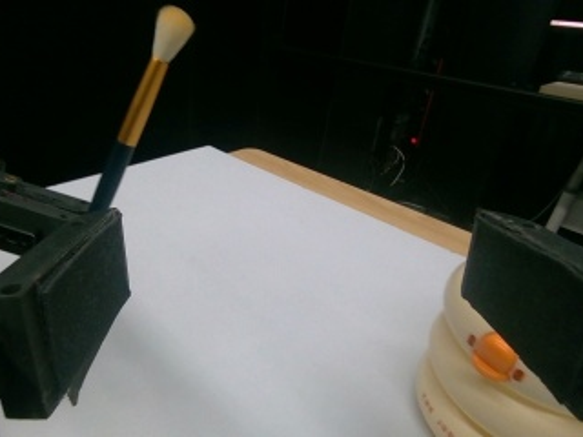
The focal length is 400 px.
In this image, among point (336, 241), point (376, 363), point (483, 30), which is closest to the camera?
point (376, 363)

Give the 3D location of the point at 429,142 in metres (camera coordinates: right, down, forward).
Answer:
(0.636, -0.352, 1.891)

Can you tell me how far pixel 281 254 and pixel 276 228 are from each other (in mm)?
48

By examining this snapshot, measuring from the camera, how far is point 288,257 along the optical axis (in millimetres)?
385

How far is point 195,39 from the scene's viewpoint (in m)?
1.290

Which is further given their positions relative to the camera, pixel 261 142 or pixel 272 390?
pixel 261 142

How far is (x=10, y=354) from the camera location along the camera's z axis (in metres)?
0.057

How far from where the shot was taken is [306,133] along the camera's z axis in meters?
1.495

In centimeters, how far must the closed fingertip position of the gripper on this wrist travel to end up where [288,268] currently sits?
26.0

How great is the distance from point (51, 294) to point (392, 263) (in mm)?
364

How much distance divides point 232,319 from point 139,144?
44.07 inches

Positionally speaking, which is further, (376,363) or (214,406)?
(376,363)

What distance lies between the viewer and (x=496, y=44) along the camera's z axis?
138.6 centimetres

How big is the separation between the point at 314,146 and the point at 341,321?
1231 millimetres

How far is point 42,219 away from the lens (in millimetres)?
149

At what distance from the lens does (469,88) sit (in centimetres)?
100.5

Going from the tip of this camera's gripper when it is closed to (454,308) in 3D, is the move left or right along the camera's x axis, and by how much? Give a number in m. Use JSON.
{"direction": "right", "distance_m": 0.082}

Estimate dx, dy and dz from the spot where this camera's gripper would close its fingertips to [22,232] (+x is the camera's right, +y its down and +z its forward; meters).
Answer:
(-0.107, -0.001, 0.036)

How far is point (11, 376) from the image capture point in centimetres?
5.8

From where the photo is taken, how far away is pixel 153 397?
238mm

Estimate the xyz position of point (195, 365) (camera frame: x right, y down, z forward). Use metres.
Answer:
(-0.065, 0.099, 0.263)

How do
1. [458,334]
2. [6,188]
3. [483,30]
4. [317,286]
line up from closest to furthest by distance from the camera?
[6,188] → [458,334] → [317,286] → [483,30]

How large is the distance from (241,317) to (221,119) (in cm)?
129.9

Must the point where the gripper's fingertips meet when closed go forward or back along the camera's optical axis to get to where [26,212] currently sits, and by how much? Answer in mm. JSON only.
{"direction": "forward", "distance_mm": 35}

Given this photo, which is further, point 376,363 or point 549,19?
point 549,19

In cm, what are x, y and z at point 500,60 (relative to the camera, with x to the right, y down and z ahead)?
(70.5, -53.6, 138.9)

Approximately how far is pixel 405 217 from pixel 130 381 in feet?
1.273
